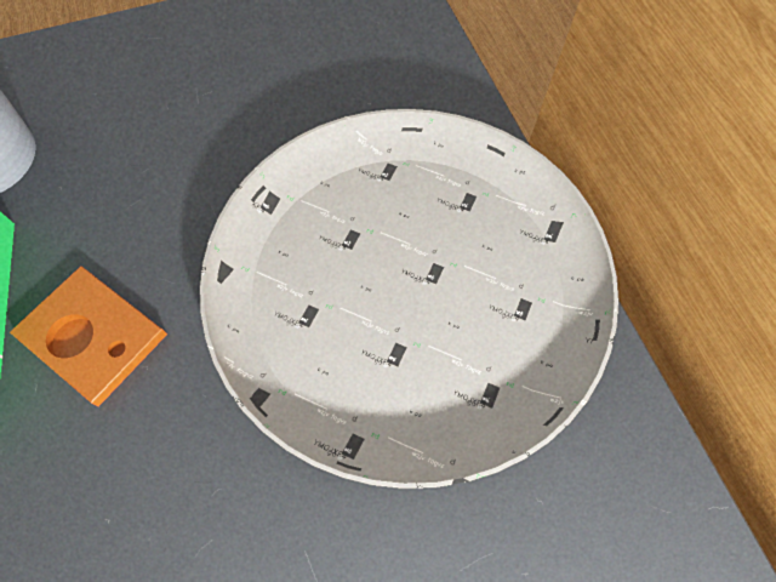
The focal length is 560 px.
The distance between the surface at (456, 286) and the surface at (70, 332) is 22.9 cm.
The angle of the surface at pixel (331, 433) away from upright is 65 deg.
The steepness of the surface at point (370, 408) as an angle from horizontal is 0 deg.
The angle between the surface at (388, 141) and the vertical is 56 deg.
